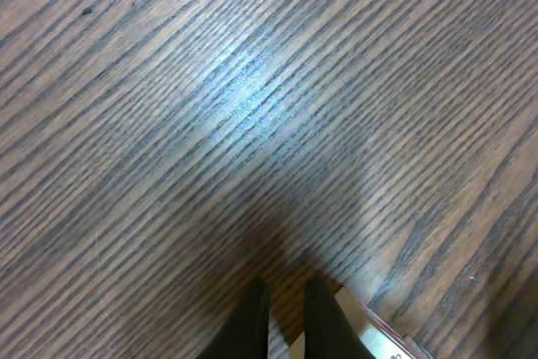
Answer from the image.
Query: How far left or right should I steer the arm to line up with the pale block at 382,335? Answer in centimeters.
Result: Right 3.4 centimeters
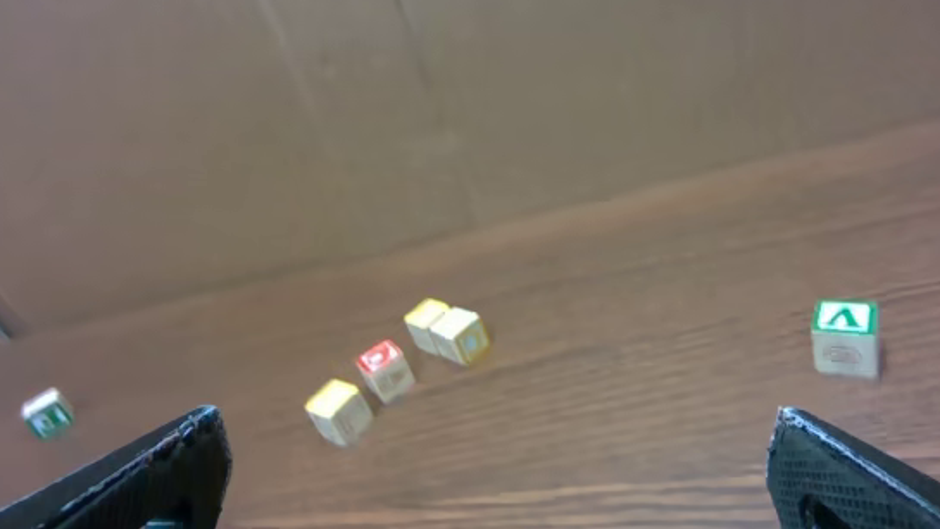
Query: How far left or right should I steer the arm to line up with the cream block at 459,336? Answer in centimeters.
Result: Left 2.9 centimeters
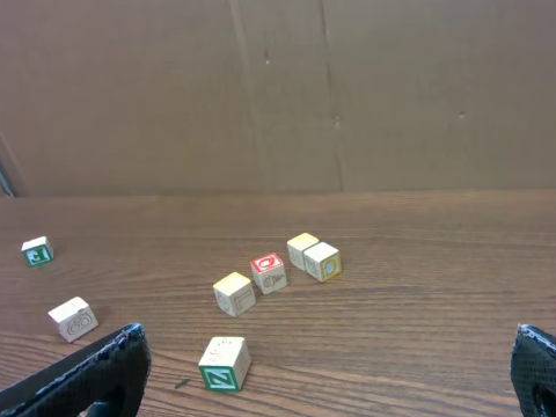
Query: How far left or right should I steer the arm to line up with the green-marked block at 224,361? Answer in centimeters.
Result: Left 8.4 centimeters
